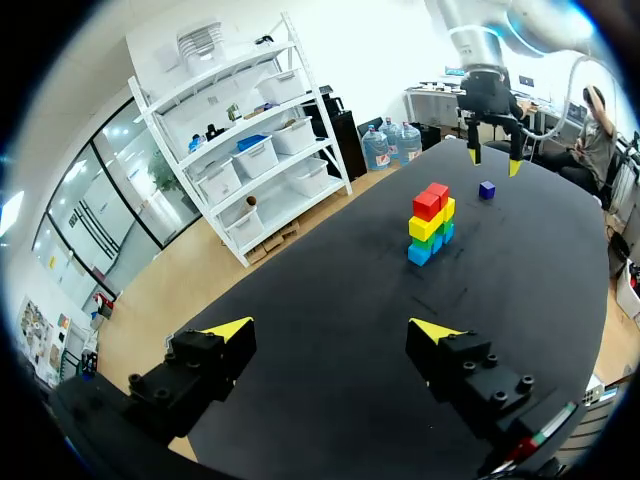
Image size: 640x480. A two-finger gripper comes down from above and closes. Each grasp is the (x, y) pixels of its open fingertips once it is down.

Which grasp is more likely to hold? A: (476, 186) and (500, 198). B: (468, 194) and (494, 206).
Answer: A

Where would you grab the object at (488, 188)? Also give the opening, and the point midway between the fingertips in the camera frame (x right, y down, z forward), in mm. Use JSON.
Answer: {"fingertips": [[477, 186], [495, 200]], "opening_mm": 68, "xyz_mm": [382, -125, 398]}

